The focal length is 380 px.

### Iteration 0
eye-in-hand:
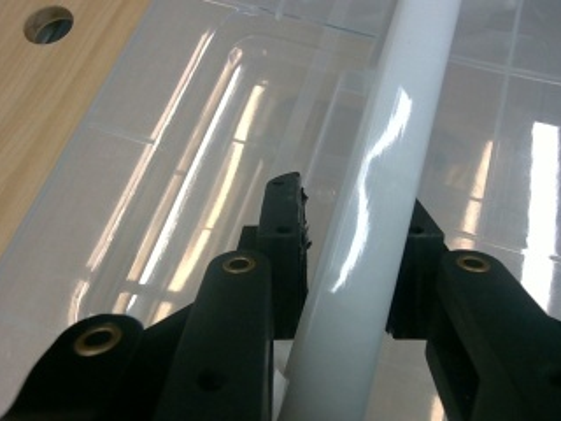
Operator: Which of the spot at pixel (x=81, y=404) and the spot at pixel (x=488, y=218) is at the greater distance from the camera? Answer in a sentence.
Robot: The farther one is the spot at pixel (x=488, y=218).

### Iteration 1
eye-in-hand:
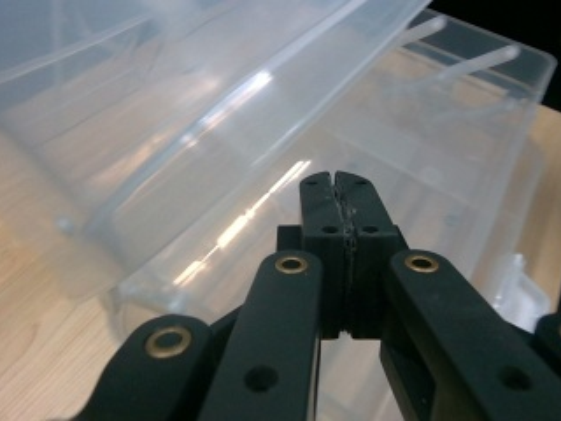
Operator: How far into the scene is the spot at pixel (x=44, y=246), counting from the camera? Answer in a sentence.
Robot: That's 0.347 m.
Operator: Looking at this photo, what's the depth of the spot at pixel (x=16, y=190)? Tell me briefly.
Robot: Roughly 0.380 m.
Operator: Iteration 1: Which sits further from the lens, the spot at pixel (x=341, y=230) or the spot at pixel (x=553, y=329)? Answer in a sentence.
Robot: That's the spot at pixel (x=341, y=230).
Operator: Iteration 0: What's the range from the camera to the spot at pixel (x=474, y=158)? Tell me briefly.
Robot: Depth: 0.303 m.

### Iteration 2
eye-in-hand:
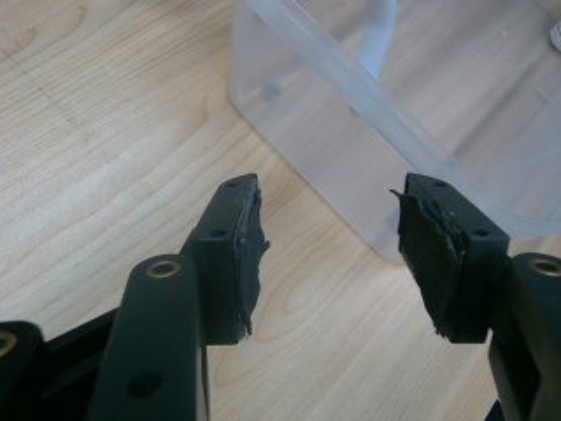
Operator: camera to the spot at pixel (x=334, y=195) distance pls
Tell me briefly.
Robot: Close to 0.234 m.

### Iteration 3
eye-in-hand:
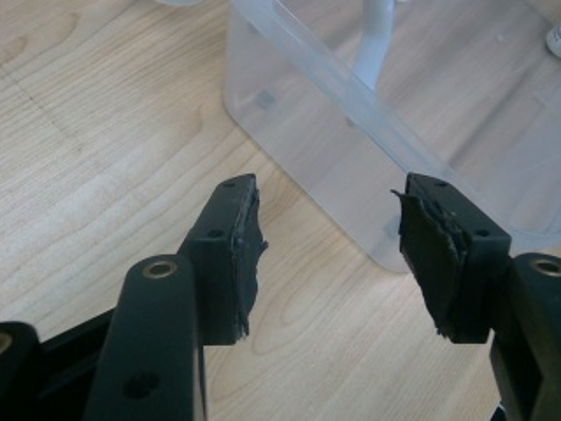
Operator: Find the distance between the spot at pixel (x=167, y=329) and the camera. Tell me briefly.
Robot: 0.060 m, roughly.
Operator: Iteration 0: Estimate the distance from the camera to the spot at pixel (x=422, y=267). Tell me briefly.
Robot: Around 0.081 m.
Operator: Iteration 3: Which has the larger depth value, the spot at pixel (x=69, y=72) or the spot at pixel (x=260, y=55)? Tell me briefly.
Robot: Farther: the spot at pixel (x=69, y=72)
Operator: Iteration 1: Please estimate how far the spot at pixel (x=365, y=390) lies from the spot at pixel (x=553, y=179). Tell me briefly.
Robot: Roughly 0.343 m in a straight line.
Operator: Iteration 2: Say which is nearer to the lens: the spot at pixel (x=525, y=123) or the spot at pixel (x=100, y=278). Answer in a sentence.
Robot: It looks like the spot at pixel (x=100, y=278) is nearer.
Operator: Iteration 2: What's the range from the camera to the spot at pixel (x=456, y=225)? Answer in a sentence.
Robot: Its depth is about 0.081 m.
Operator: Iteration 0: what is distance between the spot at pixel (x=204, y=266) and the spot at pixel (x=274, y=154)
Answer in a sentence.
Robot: They're about 0.106 m apart.
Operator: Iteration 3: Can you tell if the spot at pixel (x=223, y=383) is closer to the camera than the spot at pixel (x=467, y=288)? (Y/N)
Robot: N
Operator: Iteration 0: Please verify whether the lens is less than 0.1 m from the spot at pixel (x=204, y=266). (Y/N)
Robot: N
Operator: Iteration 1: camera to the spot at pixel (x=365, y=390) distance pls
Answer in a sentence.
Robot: It's roughly 0.283 m from the lens.
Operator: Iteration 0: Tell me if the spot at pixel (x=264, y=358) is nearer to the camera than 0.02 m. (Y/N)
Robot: N
